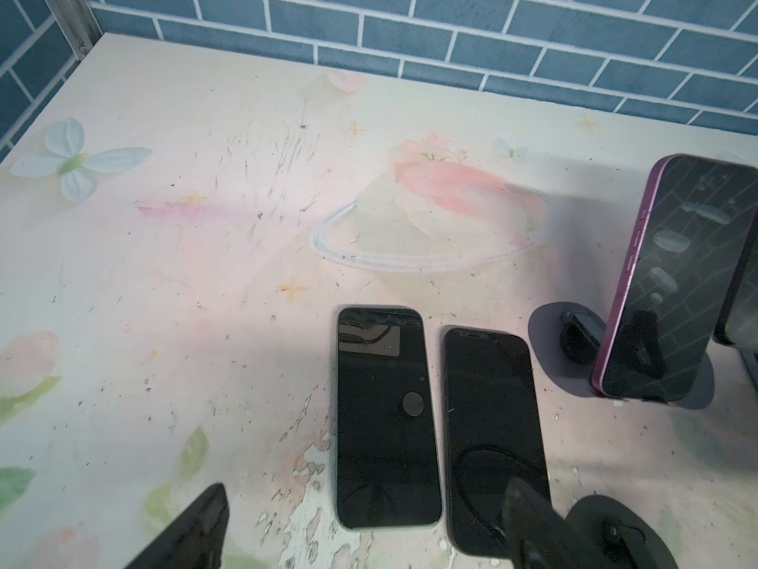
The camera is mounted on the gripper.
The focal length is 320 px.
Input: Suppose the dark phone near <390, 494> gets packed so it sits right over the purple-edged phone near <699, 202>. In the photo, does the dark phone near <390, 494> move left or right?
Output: right
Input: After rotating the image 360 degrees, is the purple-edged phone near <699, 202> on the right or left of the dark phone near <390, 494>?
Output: right
